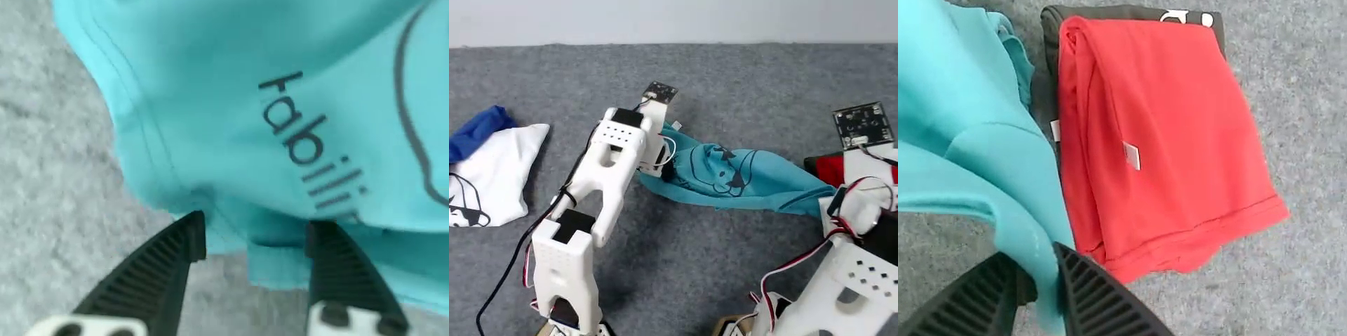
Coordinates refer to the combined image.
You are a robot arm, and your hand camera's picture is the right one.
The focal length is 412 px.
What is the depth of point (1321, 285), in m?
0.38
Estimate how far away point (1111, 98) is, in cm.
24.3
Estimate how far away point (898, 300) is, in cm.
27.0
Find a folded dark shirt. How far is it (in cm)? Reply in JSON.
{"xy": [1048, 75], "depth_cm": 29.9}
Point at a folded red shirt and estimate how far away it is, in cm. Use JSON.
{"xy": [1163, 148], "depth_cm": 27.3}
